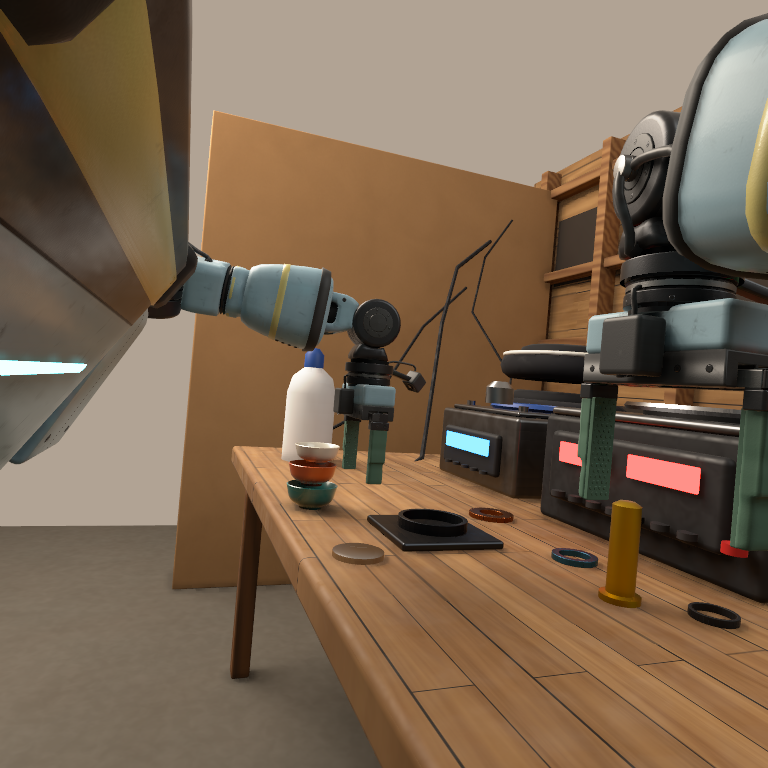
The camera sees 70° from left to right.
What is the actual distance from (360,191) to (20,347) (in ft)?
9.111

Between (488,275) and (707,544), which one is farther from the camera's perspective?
(488,275)

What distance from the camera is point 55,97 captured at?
75mm

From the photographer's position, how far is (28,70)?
0.068 m

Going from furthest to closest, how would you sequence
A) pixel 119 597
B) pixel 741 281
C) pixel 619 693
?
pixel 119 597 → pixel 619 693 → pixel 741 281

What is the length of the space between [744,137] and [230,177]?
103.03 inches

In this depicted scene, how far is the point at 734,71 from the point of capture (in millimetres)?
234

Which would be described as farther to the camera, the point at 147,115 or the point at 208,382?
the point at 208,382

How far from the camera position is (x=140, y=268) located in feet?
0.667

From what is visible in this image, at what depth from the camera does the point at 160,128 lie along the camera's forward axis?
115 mm

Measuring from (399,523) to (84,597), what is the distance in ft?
6.691

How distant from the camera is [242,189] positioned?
8.417 feet

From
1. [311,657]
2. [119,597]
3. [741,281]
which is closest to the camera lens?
[741,281]

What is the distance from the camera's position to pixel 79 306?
17.3 cm

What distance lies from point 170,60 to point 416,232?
287.1 centimetres

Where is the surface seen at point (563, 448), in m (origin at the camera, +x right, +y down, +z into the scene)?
(0.358, 0.129, 1.097)

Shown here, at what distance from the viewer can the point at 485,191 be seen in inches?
118.01

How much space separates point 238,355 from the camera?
8.462 feet

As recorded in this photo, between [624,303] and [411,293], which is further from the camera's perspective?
[411,293]

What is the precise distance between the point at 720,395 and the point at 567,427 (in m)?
1.365

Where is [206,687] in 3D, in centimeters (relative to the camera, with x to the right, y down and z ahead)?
(-56.8, 97.1, 176.0)

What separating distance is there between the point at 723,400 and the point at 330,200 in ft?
6.355

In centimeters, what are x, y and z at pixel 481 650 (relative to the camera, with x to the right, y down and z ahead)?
(9.6, 26.2, 54.0)
